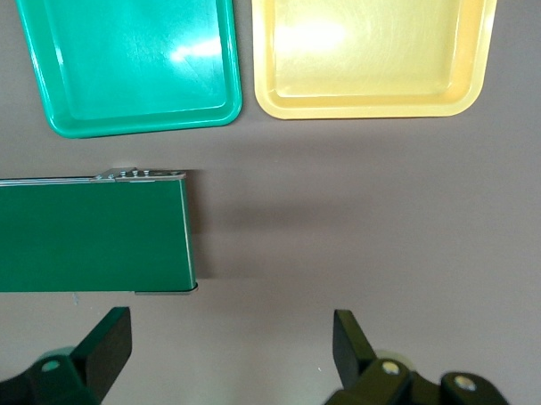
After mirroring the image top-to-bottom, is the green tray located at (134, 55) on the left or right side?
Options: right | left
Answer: left
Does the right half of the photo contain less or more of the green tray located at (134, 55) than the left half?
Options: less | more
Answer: less
